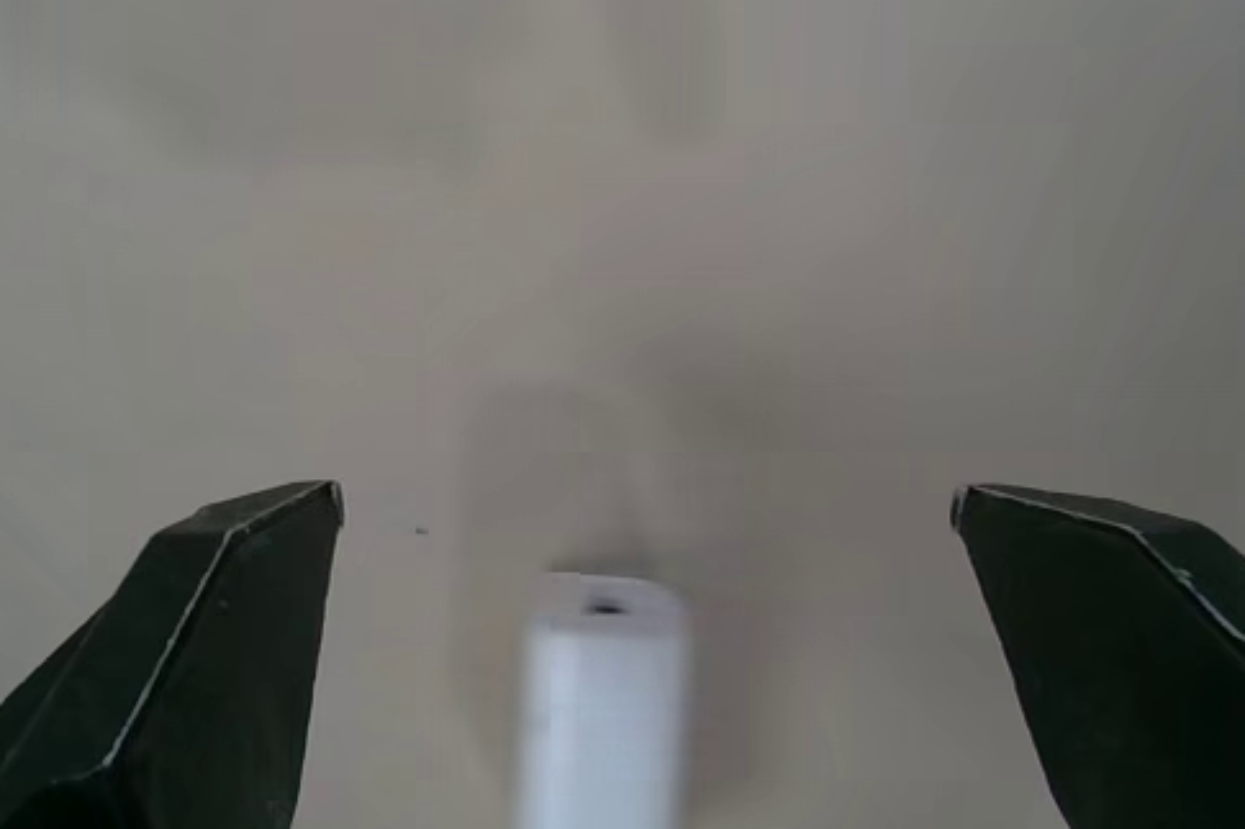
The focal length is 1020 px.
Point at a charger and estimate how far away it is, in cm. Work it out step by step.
Pixel: (599, 771)
Opposite edges: (517, 776), (680, 787)
Span in the image = √((680 − 517)² + (787 − 776)²) = 163 px
Real span ≈ 2.4 cm
Distance from the camera = focal length × real span / span in the image = 1020 × 2.4 / 163 = 15.0 cm
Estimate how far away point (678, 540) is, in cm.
17.6
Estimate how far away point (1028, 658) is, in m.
0.091
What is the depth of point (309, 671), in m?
0.093
